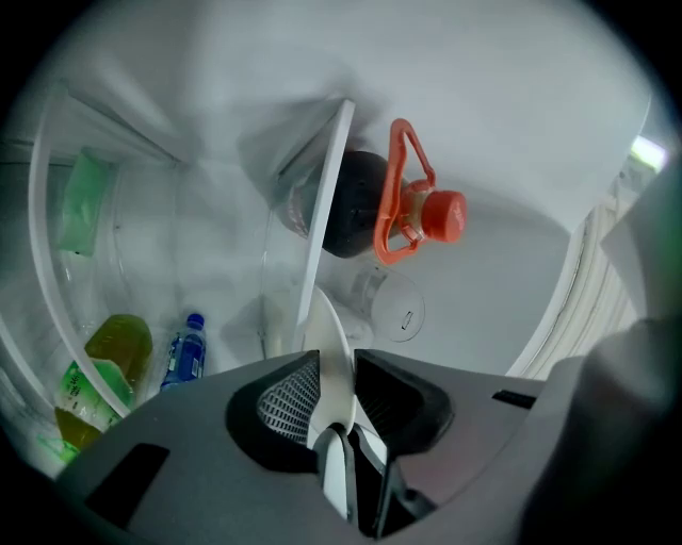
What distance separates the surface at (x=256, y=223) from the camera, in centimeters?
about 31.7 centimeters
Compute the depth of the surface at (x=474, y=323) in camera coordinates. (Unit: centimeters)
about 17.2 centimeters
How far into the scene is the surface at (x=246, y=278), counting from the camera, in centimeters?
about 34.6 centimeters
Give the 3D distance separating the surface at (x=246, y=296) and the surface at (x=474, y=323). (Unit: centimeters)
about 45.0 centimeters
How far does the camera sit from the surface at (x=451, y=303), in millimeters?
about 202 millimeters
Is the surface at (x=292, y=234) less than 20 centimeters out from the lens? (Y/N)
N
